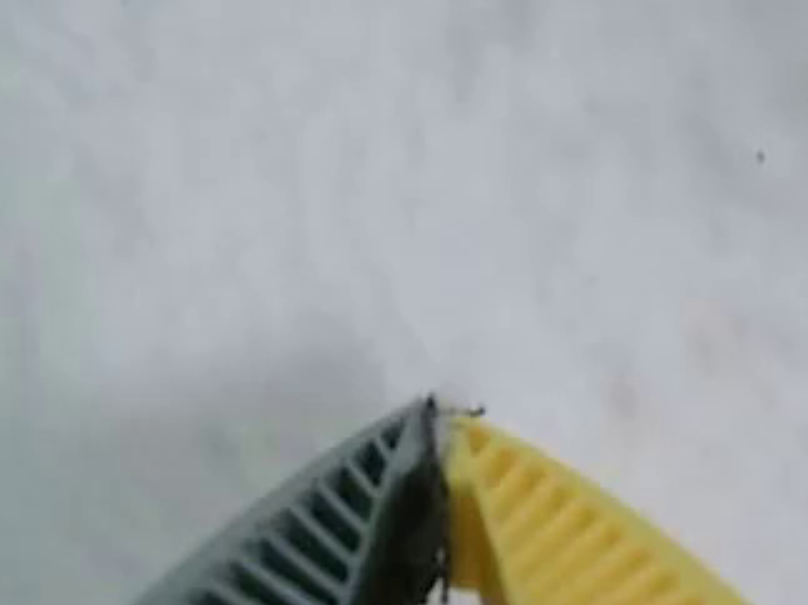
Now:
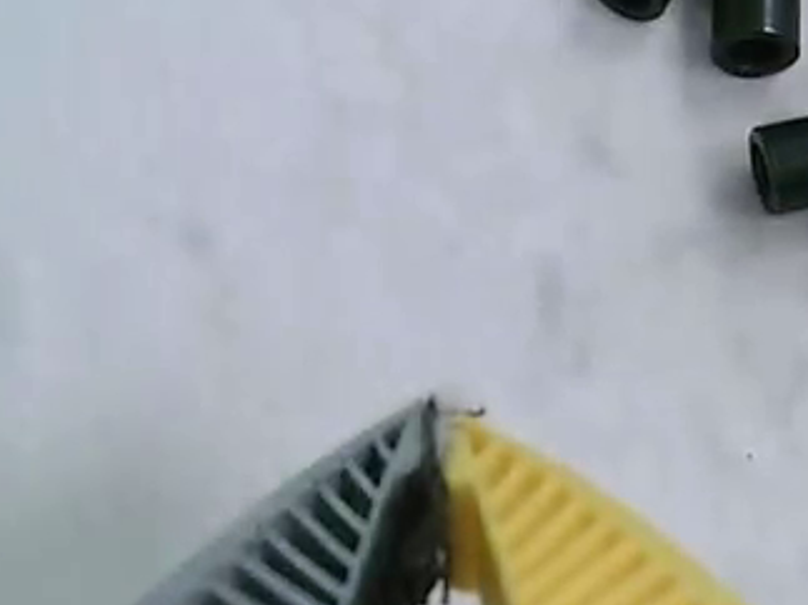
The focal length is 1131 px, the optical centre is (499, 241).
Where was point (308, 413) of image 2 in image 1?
[127, 94]
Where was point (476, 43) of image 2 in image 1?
out of view
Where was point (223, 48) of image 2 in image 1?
out of view
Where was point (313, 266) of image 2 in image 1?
out of view
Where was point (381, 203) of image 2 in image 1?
out of view
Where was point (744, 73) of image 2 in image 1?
out of view
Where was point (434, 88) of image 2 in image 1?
out of view
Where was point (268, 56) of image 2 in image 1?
out of view
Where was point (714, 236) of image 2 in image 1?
out of view
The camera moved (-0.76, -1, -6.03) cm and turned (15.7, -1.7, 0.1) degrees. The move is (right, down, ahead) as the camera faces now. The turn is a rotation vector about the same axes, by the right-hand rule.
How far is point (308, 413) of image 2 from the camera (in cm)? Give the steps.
Same point in image 1: (127, 94)
Lens distortion: small
Without the rotation = (127, 94) rotated by (-15.7, 1.7, -0.1) degrees = (163, 406)
Parallax in x = 163 - 308 = -145 px
Pixels from centre = 163 - 499 = -336 px
Depth = (focal length × move right - pixels from centre × move ahead) / parallax = (1131 × (-0.76) - (-336) × (-6.03)) / (-145) = (-859.56 - 2026.08) / (-145) = -2885.64 / (-145) = 19.9 cm
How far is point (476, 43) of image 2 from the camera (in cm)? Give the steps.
Same point in image 1: out of view, so can't triangulate
Depth by eye ≈ 22.5 cm
